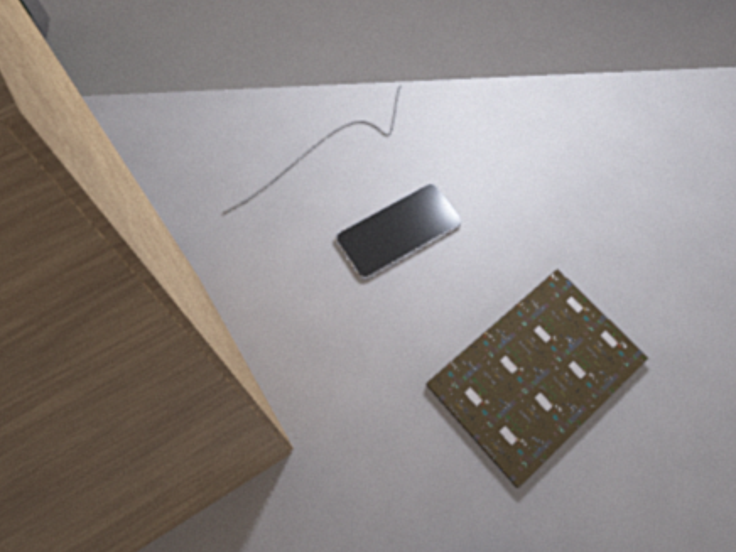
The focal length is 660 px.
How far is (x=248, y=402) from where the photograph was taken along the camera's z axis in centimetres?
51.2

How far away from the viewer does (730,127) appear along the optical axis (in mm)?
915

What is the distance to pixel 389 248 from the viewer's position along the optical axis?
33.09 inches

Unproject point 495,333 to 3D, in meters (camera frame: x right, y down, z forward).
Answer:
(0.154, 0.069, 0.793)

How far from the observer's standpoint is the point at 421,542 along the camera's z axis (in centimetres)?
72.0

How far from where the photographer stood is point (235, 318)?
81.8 cm

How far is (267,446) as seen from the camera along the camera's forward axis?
0.657m

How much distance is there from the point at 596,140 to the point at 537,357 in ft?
1.107

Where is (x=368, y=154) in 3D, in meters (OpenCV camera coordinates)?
(0.002, -0.167, 0.903)

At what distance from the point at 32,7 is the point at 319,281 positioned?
4.865 feet

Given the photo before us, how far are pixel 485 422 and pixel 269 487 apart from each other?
249 mm

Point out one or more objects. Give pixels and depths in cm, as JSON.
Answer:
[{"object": "phone", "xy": [397, 232], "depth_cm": 84.9}, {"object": "book", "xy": [535, 375], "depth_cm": 77.3}]

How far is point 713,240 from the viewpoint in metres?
0.848

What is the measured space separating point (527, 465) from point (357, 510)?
0.194 meters

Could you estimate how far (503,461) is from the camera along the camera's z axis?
0.737 meters
